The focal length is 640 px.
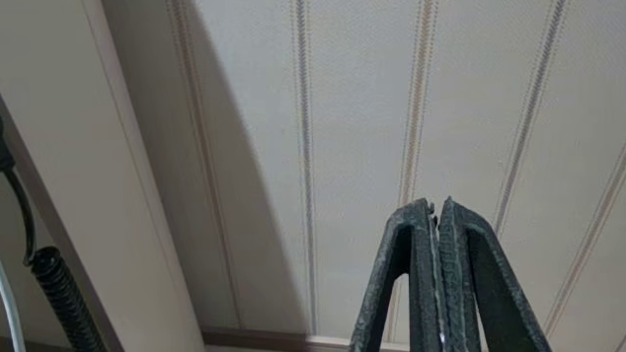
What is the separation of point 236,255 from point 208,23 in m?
0.43

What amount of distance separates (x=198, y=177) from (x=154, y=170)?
0.07 m

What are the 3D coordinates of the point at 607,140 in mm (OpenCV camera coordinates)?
(409, -50, 859)

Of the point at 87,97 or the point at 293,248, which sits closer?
the point at 87,97

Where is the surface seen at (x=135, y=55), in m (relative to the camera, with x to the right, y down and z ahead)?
(-0.219, -0.148, 0.844)

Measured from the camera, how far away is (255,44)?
2.653 feet

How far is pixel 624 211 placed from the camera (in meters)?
0.95

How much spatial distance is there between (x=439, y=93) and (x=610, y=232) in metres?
0.41

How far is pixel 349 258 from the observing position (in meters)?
1.07

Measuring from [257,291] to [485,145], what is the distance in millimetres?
510

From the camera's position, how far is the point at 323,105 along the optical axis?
861 millimetres

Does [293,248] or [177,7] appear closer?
[177,7]

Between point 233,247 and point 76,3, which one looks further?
point 233,247

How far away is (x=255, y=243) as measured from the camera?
1.07 meters

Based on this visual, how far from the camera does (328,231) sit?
103.3cm

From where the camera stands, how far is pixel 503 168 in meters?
0.91

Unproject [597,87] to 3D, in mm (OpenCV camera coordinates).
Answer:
(365, -114, 800)

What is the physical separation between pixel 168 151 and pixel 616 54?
2.020 ft

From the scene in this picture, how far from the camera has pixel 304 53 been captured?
0.81 meters

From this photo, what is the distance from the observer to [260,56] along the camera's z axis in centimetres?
82.2

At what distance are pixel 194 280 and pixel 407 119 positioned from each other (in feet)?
1.71
